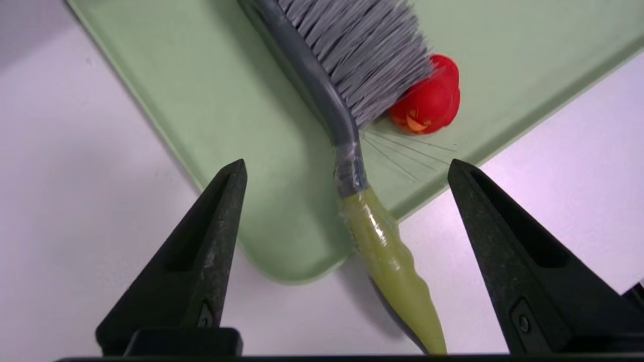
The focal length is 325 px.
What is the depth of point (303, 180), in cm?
21.9
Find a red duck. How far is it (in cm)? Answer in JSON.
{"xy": [427, 101], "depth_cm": 19.0}
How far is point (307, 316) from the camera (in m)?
0.22
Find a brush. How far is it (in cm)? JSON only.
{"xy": [352, 65], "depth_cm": 19.1}
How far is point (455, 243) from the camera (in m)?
0.23
